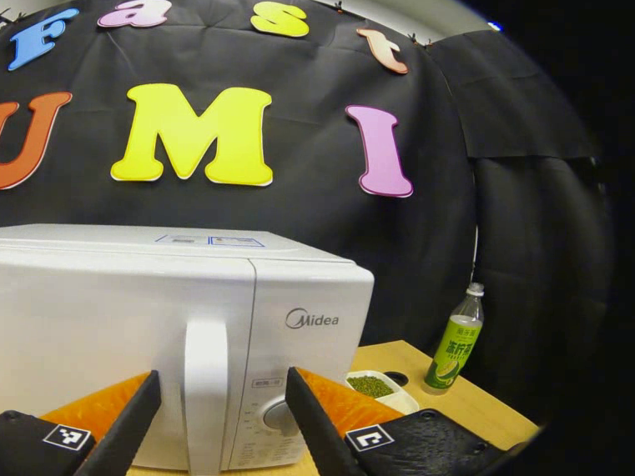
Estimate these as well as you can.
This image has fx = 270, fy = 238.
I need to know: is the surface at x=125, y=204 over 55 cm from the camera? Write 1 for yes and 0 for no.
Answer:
0
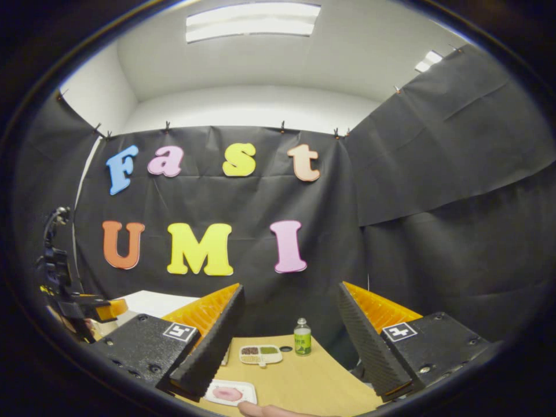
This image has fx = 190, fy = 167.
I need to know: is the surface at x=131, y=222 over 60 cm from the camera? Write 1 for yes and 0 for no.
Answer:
1
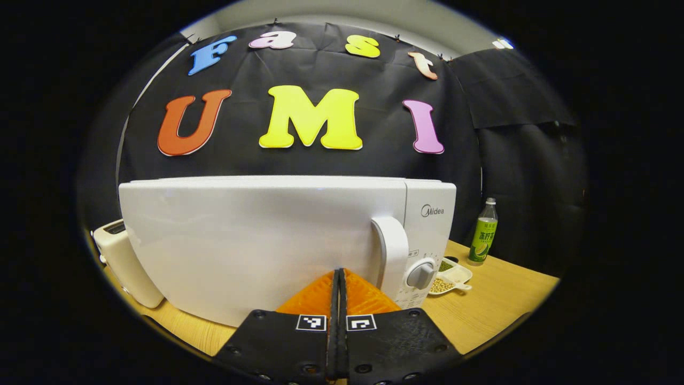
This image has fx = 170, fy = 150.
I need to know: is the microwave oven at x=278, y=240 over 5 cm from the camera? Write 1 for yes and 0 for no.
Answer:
1
